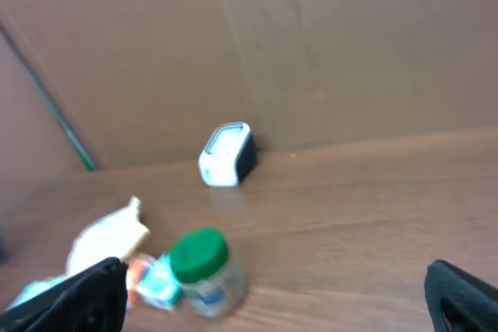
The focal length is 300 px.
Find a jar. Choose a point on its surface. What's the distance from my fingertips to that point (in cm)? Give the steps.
Where the fingertips would meet: at (282, 274), depth ≈ 9.5 cm
Jar: at (207, 268), depth ≈ 30.8 cm
Ahead = object depth - fingertip depth = 30.8 - 9.5 = 21.3 cm
Right of the fingertips ≈ -7.8 cm
Down from the fingertips ≈ 7.3 cm
Total distance = √(ahead² + right² + down²) = √(21.3² + (-7.8)² + 7.3²) = 23.8 cm
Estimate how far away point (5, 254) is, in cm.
62.8
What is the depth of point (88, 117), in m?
0.90
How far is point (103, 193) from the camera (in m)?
0.78
